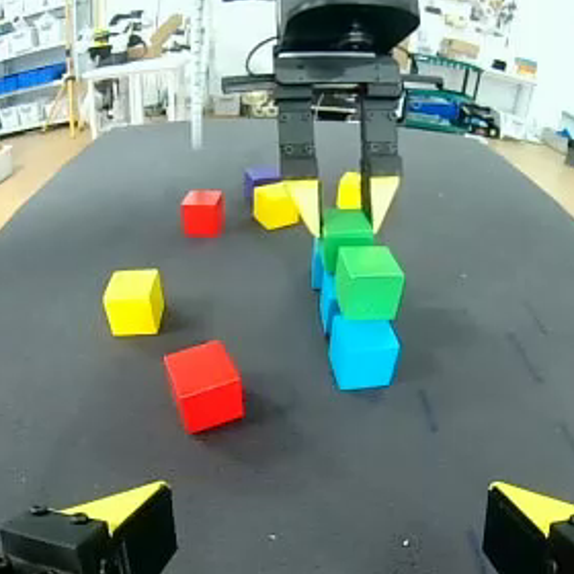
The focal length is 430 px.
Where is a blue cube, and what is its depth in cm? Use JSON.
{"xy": [361, 351], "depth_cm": 22.3}
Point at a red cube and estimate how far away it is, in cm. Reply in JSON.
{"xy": [201, 372], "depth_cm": 19.7}
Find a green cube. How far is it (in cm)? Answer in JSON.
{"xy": [370, 279], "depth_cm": 21.9}
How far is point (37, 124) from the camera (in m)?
3.138
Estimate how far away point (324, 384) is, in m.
0.240
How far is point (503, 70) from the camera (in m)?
3.789
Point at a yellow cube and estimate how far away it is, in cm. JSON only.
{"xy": [134, 296], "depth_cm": 23.3}
